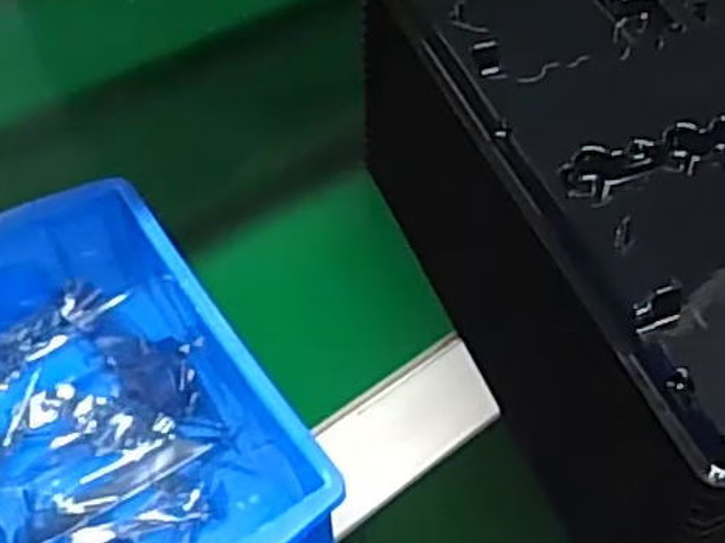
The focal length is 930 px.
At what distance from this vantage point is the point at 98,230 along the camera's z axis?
1.439 feet

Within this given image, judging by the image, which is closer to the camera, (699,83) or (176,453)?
(699,83)

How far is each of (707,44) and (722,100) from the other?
0.044 meters

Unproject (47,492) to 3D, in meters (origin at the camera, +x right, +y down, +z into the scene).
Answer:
(-0.121, 0.086, 0.384)

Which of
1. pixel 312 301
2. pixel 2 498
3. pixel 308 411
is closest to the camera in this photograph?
pixel 2 498

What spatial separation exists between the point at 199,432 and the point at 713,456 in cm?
22.3

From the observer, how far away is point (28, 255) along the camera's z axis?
1.395 feet

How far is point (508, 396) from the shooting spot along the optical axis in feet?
1.324

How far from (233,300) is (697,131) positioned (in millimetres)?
245

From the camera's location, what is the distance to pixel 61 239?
431mm

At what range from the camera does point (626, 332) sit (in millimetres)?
278

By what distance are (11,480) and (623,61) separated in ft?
0.958

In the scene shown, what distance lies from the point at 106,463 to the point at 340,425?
96 mm

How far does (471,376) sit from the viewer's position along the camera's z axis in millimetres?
420

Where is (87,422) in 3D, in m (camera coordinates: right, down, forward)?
(-0.111, 0.062, 0.405)

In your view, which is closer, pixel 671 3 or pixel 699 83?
pixel 699 83

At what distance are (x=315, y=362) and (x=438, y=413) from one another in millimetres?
69

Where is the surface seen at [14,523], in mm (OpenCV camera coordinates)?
(-130, 96, 377)

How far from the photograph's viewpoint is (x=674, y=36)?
1.244 feet

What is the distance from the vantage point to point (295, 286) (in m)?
0.482

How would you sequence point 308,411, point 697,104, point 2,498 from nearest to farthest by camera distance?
1. point 697,104
2. point 2,498
3. point 308,411

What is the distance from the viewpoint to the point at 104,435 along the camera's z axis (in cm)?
40.1

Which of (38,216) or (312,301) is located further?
(312,301)
